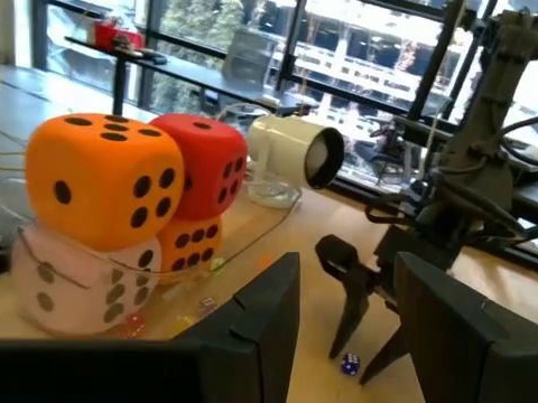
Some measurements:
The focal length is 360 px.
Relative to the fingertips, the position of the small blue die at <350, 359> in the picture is lower.
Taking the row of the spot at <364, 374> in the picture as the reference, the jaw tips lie above it.
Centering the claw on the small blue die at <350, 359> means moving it 1 inch to the right and 9 inches down.
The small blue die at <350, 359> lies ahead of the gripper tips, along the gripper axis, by 8 inches.
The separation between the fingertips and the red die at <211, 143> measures 10 inches.
